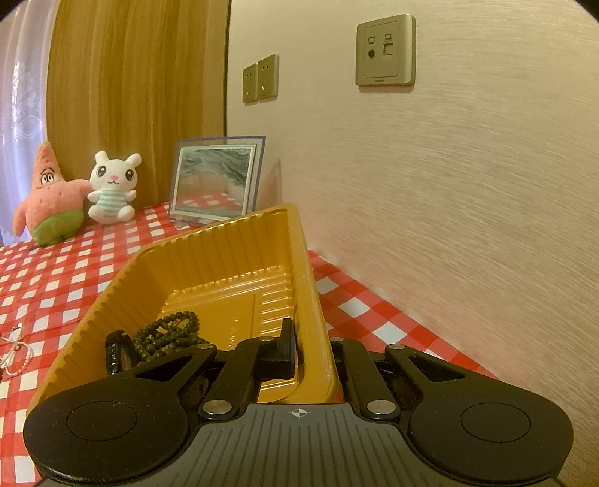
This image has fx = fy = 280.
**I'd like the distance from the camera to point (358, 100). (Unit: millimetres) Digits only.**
289

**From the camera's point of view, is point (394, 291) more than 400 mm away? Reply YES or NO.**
NO

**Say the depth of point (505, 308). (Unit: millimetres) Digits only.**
191

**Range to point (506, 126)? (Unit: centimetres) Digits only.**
15.8

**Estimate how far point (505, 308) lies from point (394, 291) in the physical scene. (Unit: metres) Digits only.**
0.139

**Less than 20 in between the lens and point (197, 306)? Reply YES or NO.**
YES

